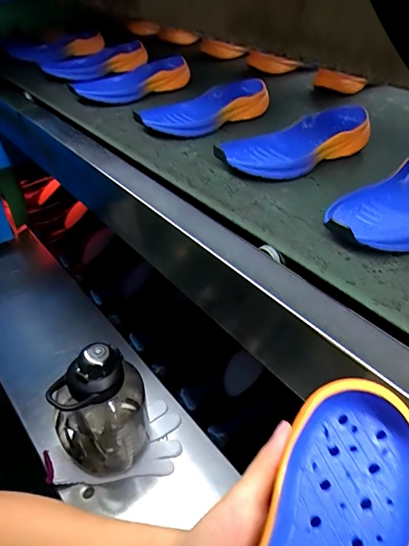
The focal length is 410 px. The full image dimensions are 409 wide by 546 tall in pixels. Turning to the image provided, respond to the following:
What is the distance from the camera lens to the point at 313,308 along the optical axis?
1.138 ft

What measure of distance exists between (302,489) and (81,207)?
1.210 meters

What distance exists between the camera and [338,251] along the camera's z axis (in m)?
0.414

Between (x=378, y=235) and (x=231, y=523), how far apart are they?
0.981 feet

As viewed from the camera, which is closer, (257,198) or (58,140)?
(257,198)

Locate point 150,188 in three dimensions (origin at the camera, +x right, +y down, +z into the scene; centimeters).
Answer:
(-6.8, -10.7, 51.3)

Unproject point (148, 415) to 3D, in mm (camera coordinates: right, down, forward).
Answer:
(-97, 247, 704)

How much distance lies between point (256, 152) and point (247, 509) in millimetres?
450

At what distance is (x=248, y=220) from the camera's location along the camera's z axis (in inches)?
17.91

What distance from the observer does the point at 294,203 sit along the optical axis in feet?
1.604

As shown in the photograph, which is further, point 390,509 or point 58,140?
point 58,140

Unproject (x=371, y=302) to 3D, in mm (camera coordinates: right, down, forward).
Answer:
(146, 25, 357)

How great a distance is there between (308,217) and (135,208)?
0.900m

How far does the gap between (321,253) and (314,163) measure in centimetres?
19.4

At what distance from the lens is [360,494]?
23.3cm

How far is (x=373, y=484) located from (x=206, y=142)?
52.3 cm

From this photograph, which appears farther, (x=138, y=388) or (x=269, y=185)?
(x=138, y=388)

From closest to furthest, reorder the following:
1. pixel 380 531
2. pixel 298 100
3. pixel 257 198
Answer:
pixel 380 531
pixel 257 198
pixel 298 100

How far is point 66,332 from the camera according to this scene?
915 millimetres

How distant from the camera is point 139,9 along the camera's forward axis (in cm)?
16.8

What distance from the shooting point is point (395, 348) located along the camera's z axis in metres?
0.311

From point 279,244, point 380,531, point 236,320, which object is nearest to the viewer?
point 380,531

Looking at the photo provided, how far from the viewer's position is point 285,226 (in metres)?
0.447
